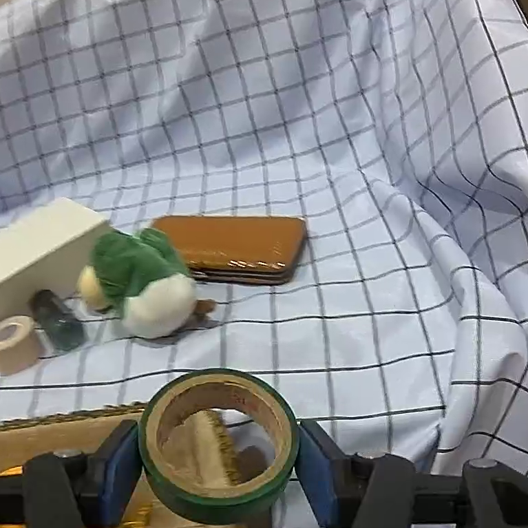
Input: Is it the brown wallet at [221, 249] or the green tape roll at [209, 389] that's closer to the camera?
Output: the green tape roll
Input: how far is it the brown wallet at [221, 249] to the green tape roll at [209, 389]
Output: approx. 305 mm
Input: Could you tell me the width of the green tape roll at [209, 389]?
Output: approx. 39 mm
